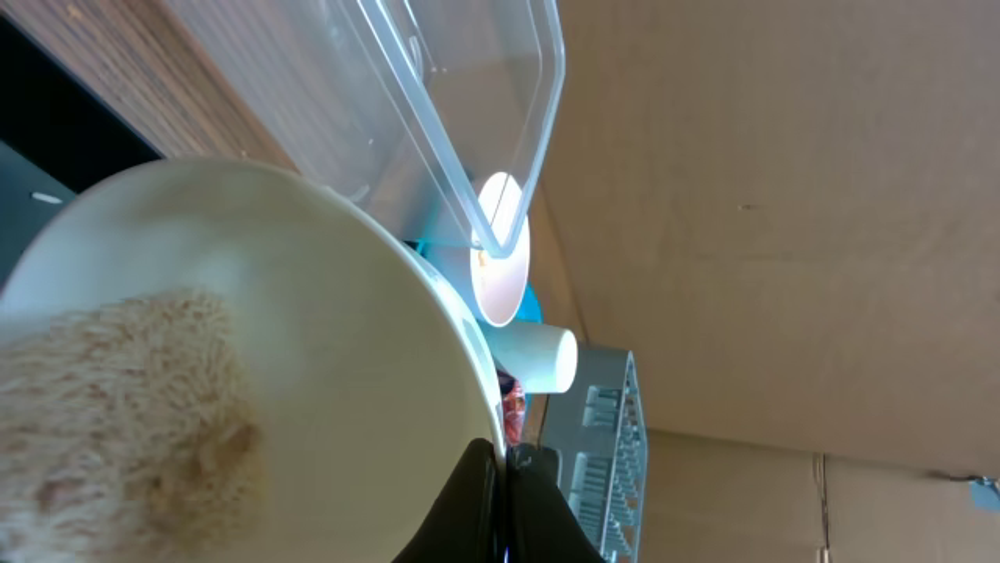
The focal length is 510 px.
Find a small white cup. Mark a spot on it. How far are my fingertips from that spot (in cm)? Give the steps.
Where the fingertips would meet: at (496, 463), depth ≈ 9.5 cm
Small white cup: at (533, 349), depth ≈ 44.2 cm
Ahead = object depth - fingertip depth = 44.2 - 9.5 = 34.7 cm
Right of the fingertips ≈ 2.9 cm
Down from the fingertips ≈ 2.4 cm
Straight-line distance = √(ahead² + right² + down²) = √(34.7² + 2.9² + 2.4²) = 34.9 cm
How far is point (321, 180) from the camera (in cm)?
27.3
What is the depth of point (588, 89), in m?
0.503
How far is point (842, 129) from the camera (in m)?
0.453
